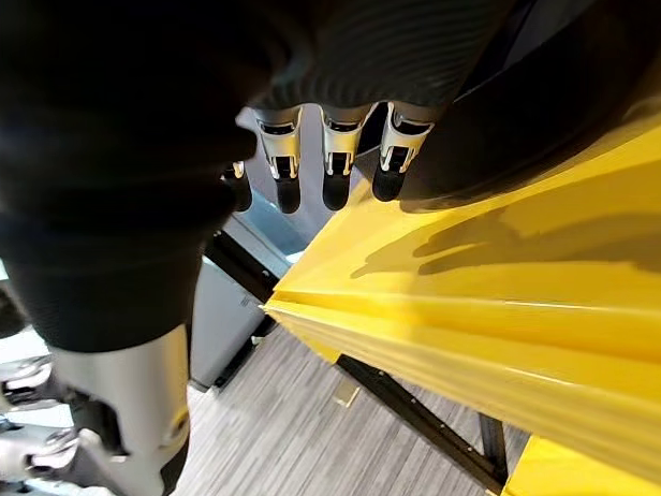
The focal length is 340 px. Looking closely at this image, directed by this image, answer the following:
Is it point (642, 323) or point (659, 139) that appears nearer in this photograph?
point (642, 323)

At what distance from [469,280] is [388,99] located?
0.068m

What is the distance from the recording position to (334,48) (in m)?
0.070

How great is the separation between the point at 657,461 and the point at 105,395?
0.390 ft

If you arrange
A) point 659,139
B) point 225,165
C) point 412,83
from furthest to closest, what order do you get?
1. point 659,139
2. point 412,83
3. point 225,165

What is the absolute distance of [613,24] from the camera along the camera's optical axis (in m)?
0.132

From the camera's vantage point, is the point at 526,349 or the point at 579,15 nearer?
the point at 526,349

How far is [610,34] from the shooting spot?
0.133 m

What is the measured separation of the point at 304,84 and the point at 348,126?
56mm

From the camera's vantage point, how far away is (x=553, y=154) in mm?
145

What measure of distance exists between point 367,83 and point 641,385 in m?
0.086

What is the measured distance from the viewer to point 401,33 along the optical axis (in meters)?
0.068

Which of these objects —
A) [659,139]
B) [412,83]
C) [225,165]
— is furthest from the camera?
[659,139]

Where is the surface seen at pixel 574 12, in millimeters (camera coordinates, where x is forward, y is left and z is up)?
(144, -99, 95)

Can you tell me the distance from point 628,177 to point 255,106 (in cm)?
11.9

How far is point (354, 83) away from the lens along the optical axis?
8.2 cm

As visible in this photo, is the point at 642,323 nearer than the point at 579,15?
Yes

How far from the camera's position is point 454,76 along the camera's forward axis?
84 mm

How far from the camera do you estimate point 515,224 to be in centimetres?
13.0

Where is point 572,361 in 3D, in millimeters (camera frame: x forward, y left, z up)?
(82, -57, -27)

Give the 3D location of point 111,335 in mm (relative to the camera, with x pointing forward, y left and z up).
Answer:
(62, 42, -17)

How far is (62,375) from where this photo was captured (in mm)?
66

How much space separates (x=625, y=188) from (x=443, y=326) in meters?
0.069
